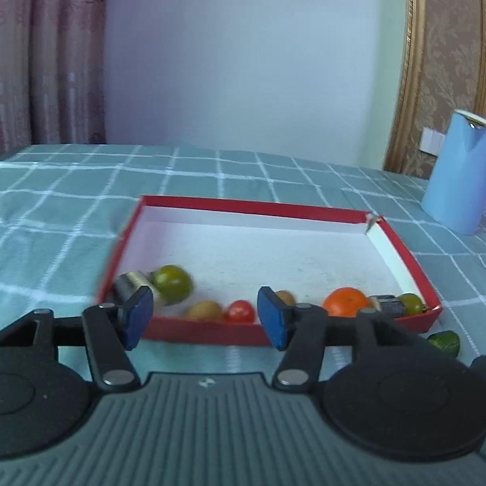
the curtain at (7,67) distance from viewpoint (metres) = 0.647
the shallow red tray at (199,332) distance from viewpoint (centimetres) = 20.7
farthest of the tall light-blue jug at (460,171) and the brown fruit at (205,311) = tall light-blue jug
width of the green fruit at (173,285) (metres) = 0.031
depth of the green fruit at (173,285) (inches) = 9.4
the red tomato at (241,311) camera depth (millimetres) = 220
